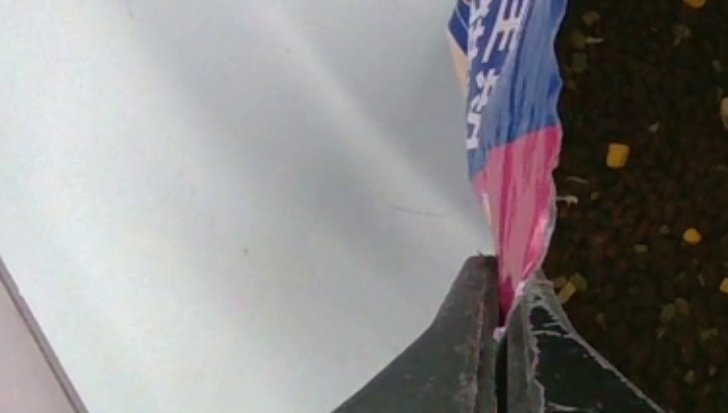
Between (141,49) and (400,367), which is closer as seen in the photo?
(400,367)

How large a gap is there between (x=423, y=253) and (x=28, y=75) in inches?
11.44

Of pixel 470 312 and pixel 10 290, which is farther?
pixel 10 290

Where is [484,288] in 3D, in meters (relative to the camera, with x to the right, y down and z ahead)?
(0.018, 0.012, 0.125)

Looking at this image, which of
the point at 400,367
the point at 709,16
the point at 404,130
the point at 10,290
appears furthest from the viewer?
the point at 10,290

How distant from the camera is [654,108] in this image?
1.210 ft

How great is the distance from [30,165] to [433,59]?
0.27m

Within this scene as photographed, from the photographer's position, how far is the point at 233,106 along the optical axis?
50.4cm

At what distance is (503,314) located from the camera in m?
0.11

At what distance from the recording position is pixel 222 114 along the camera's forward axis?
0.51 meters

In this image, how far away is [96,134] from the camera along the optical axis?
54.6 cm

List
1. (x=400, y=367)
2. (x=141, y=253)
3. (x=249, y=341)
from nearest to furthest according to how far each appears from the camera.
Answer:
(x=400, y=367), (x=249, y=341), (x=141, y=253)

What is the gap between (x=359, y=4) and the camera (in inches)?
18.56

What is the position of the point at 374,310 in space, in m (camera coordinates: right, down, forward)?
(0.008, 0.056, 0.461)

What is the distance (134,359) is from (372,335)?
0.506 feet

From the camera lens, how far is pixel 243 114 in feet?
1.65

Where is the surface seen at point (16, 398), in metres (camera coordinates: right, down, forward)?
(-0.206, 0.116, 0.560)

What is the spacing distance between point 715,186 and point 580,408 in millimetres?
309

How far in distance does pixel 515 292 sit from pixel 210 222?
1.323 feet

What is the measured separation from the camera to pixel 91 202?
0.55 m

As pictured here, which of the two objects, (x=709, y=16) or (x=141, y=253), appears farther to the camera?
(x=141, y=253)

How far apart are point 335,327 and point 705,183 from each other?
0.704ft

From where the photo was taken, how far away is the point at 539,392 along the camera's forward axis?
3.39 inches
